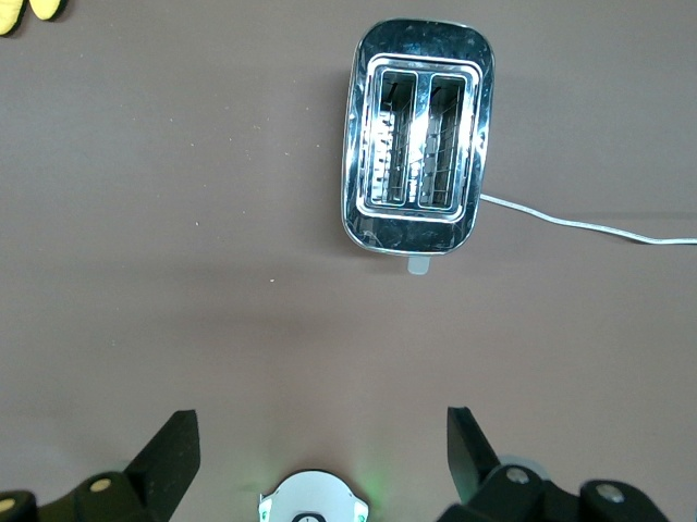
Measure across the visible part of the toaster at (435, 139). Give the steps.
Real size ≈ 15.4 cm
Opposite edges: (344, 130), (487, 145)
Size in pixels = √((487 - 344)² + (145 - 130)²) = 144 px
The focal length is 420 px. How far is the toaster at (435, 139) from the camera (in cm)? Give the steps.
Depth = focal length × real size / size in pixels = 420 × 15.4 / 144 = 44.9 cm
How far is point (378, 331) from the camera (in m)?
0.677
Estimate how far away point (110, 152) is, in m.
0.627
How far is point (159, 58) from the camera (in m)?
0.605
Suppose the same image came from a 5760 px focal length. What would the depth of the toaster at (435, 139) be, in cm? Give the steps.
Depth = focal length × real size / size in pixels = 5760 × 15.4 / 144 = 616.0 cm
